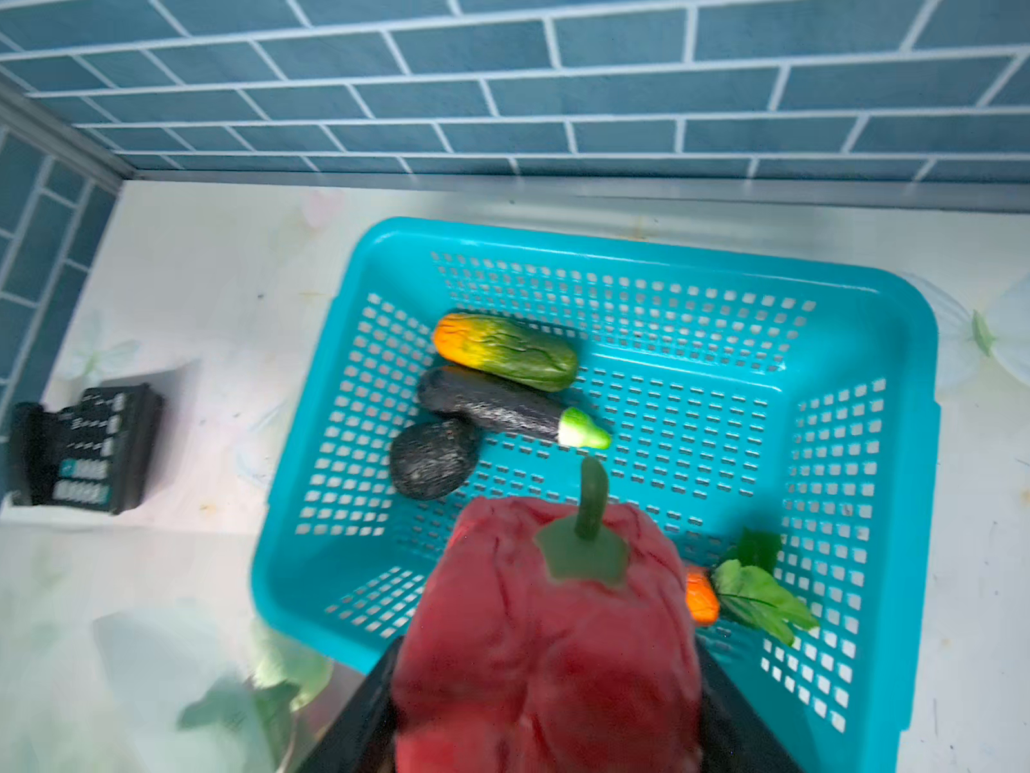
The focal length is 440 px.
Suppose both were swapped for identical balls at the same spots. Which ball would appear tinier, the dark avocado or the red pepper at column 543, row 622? the dark avocado
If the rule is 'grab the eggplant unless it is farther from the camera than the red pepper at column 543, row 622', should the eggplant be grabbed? no
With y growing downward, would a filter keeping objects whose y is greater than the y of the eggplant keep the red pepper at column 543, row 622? yes
